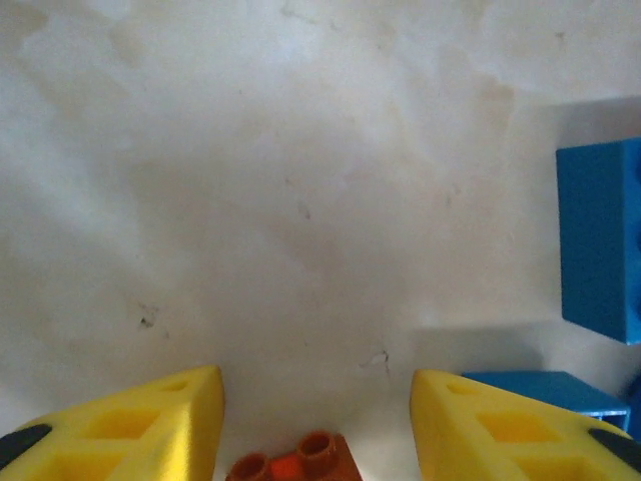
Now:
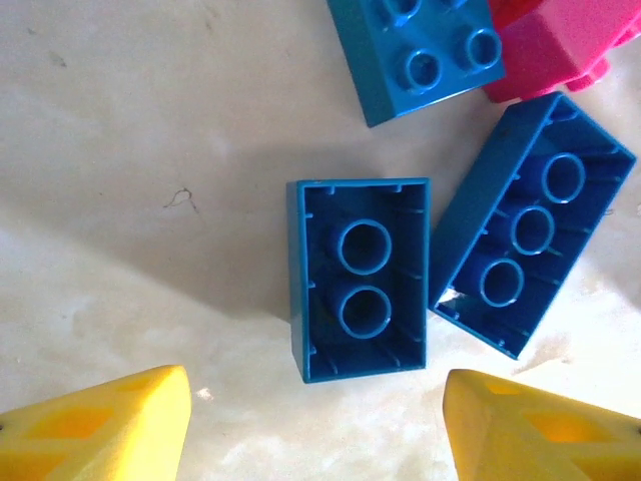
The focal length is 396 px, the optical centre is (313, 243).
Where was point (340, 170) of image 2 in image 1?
[525, 353]
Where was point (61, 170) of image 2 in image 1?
[276, 317]
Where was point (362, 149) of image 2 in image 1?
[549, 336]
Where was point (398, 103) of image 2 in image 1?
[631, 333]
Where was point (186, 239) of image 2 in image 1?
[371, 399]
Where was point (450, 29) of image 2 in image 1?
out of view
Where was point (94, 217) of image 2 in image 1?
[294, 366]
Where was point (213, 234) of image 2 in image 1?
[397, 398]
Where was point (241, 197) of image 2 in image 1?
[432, 366]
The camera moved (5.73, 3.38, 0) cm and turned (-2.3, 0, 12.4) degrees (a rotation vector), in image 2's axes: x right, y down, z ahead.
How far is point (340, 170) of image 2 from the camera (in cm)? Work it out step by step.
Match in image 1: (525, 353)
Lens distortion: small
With the camera's turn undone = (525, 353) rotated by (2.3, 0, -12.4) degrees = (540, 289)
Shift in x = 540 − 340 = 200 px
Pixels from centre = 540 − 313 = 227 px
Depth = (focal length × move right − pixels from centre × move ahead) ÷ shift = (396 × 5.73 − 227 × 0) ÷ 200 = (2269.08 − 0) ÷ 200 = 2269.08 ÷ 200 = 11.3 cm
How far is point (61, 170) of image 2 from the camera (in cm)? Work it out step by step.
Match in image 1: (276, 317)
Lens distortion: small
With the camera's turn undone = (276, 317) rotated by (2.3, 0, -12.4) degrees = (291, 307)
Shift in x = 291 − 61 = 230 px
Pixels from centre = 291 − 313 = -22 px
Depth = (focal length × move right − pixels from centre × move ahead) ÷ shift = (396 × 5.73 − (-22) × 0) ÷ 230 = (2269.08 − 0) ÷ 230 = 2269.08 ÷ 230 = 9.9 cm
